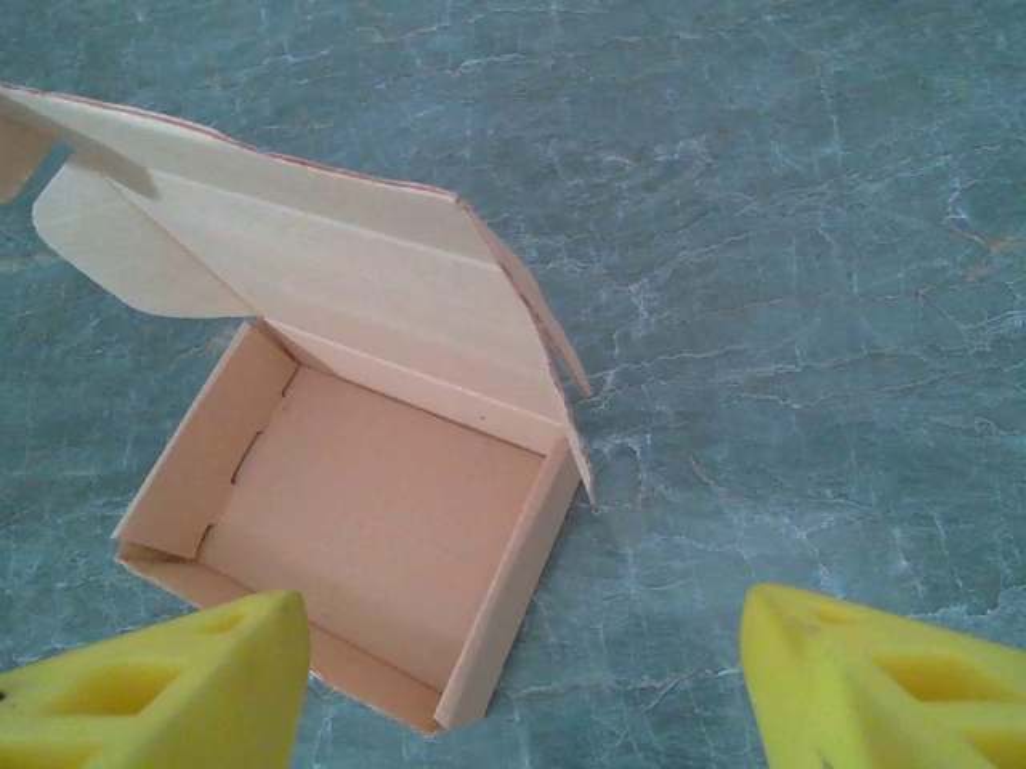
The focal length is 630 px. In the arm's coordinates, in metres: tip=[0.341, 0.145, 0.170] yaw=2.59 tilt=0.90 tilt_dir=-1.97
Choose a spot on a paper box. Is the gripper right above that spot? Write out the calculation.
Paper box: at (375, 457)
Where the gripper would land: (601, 647)
Gap right in the image ≈ -0.093 m
Gap up in the image ≈ 0.078 m
Image right, in the arm's axes = (cos(yaw), sin(yaw)) = (cos(2.59), sin(2.59)) = (-0.852, 0.524)
Image up, in the arm's axes = (-sin(yaw), cos(yaw)) = (-0.524, -0.852)
Move = gap right × image right + gap up × image up = -0.093 × (-0.852, 0.524) + 0.078 × (-0.524, -0.852) = (0.038, -0.115) m
Target = tip + move = (0.341, 0.145) + (0.038, -0.115) = (0.379, 0.030) m
Distance to move = √(0.038² + (-0.115)²) = 0.121 m
Lined up (within 0.02 m)? 0.121 ≥ 0.02, so no
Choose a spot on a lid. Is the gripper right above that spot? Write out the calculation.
Lid: at (189, 223)
Where the gripper would land: (601, 647)
Gap right in the image ≈ -0.105 m
Gap up in the image ≈ 0.112 m
Image right, in the arm's axes = (cos(yaw), sin(yaw)) = (cos(2.59), sin(2.59)) = (-0.852, 0.524)
Image up, in the arm's axes = (-sin(yaw), cos(yaw)) = (-0.524, -0.852)
Move = gap right × image right + gap up × image up = -0.105 × (-0.852, 0.524) + 0.112 × (-0.524, -0.852) = (0.031, -0.150) m
Target = tip + move = (0.341, 0.145) + (0.031, -0.150) = (0.372, -0.005) m
Distance to move = √(0.031² + (-0.150)²) = 0.153 m
Lined up (within 0.02 m)? 0.153 ≥ 0.02, so no
